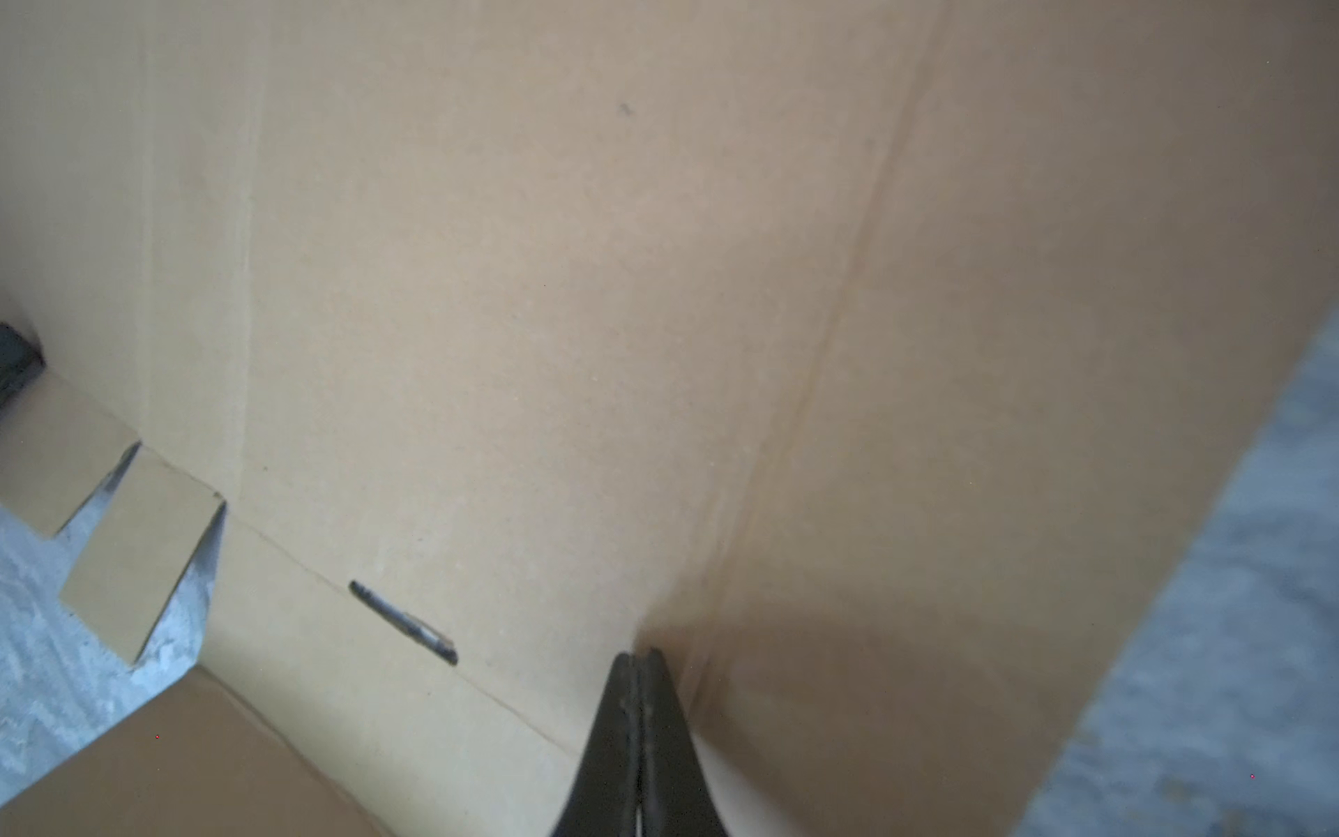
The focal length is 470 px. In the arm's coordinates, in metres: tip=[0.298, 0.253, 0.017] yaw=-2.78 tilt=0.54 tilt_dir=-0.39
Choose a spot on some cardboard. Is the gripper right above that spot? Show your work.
Cardboard: pixel (123, 579)
Where the gripper would land: (634, 671)
Error right in the picture ≈ -0.188 m
Error up in the picture ≈ -0.012 m, after correcting for the viewing angle (in raw pixels, the point is above the landing spot)
Picture right, in the arm's axes = (cos(yaw), sin(yaw)) = (cos(-2.78), sin(-2.78)) = (-0.935, -0.354)
Picture up, in the arm's axes = (-sin(yaw), cos(yaw)) = (0.354, -0.935)
Move = error right · picture right + error up · picture up = -0.188 · (-0.935, -0.354) + (-0.012) · (0.354, -0.935) = (0.172, 0.078) m
New position = tip + move = (0.298, 0.253) + (0.172, 0.078) = (0.470, 0.331) m
Distance to move = √(0.172² + 0.078²) = 0.189 m
Lined up (within 0.02 m)? 0.189 ≥ 0.02, so no
